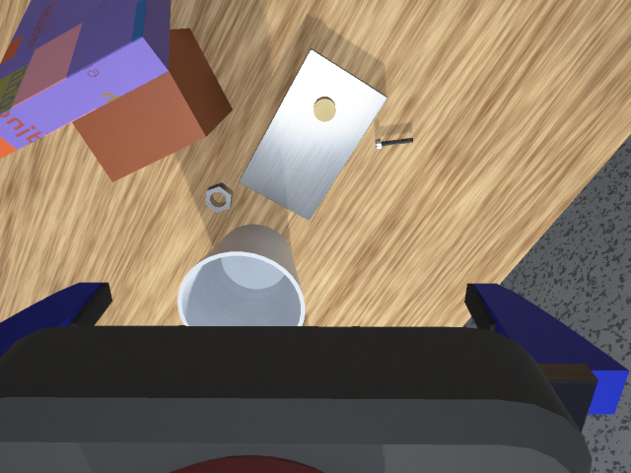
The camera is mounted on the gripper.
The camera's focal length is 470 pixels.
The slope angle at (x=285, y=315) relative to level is 79 deg.
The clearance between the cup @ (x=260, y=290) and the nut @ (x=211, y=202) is 1.9 centimeters.
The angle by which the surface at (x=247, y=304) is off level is 80 deg.
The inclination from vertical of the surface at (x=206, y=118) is 0 deg.
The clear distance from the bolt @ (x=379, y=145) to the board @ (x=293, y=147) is 1.1 centimeters.
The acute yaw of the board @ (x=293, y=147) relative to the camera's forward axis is 29 deg.
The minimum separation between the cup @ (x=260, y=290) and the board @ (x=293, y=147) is 2.3 centimeters.
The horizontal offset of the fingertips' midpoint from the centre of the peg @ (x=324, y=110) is 2.2 centimeters.
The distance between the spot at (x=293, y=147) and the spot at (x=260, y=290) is 13.1 centimeters.
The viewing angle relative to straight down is 25 deg.
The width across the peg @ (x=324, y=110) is 1.6 centimeters.
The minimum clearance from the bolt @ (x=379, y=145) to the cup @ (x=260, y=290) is 10.3 centimeters.
